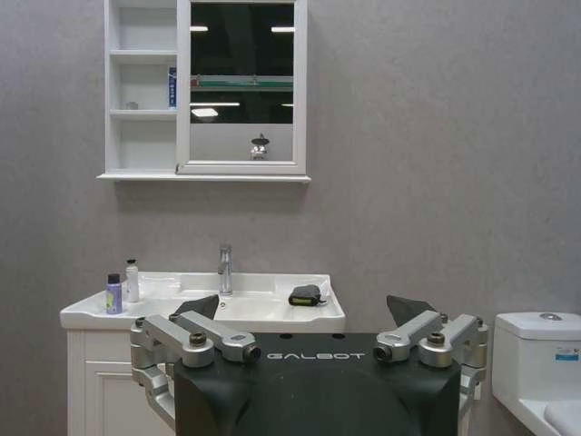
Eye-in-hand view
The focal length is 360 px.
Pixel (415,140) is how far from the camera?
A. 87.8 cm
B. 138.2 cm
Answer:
B. 138.2 cm
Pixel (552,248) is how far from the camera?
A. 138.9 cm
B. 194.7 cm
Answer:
A. 138.9 cm
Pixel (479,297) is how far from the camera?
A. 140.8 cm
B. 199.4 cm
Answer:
A. 140.8 cm
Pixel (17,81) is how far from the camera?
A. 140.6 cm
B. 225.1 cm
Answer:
A. 140.6 cm
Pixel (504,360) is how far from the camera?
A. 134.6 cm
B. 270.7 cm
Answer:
A. 134.6 cm
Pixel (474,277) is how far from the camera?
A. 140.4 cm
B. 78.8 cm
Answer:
A. 140.4 cm
